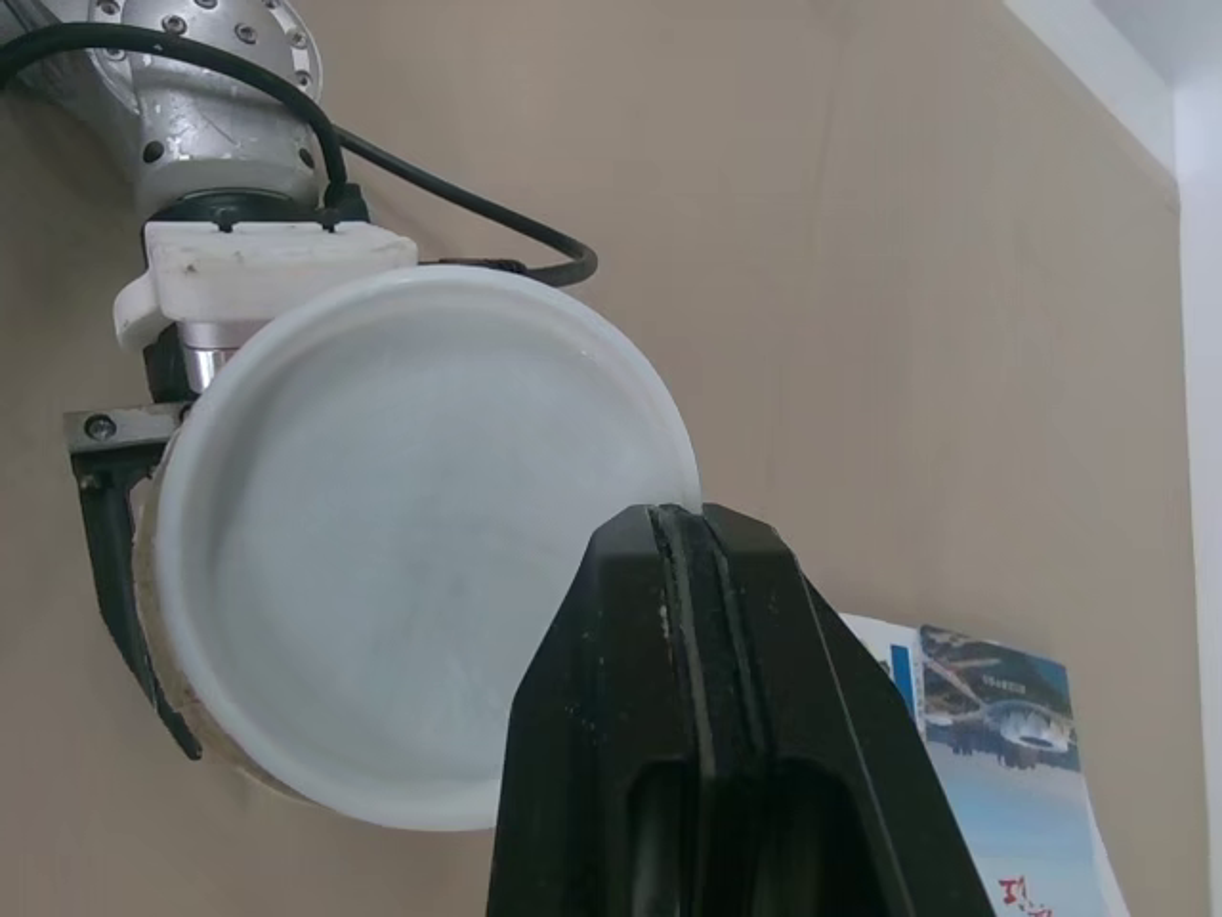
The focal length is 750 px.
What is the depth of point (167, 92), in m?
0.185
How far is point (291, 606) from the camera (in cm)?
9.3
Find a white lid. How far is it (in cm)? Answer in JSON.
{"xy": [396, 476], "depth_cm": 9.9}
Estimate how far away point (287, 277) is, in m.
0.146
